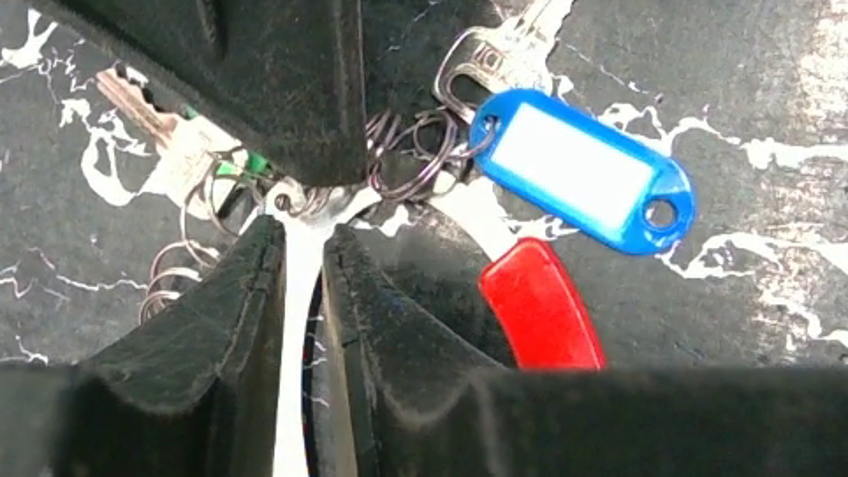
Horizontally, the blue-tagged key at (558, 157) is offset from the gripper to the right.
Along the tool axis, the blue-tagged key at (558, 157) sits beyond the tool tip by 2 cm.
